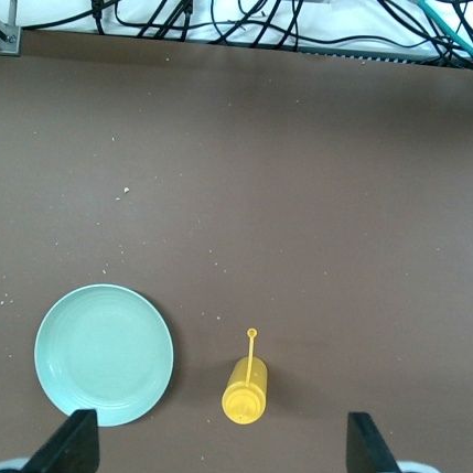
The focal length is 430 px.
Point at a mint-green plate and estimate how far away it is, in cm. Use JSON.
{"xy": [104, 350], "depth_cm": 61.0}
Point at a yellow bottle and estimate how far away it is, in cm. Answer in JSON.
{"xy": [244, 401], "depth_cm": 45.6}
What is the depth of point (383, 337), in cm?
59.8
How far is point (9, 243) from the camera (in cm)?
62.6
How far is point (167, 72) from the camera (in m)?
0.618
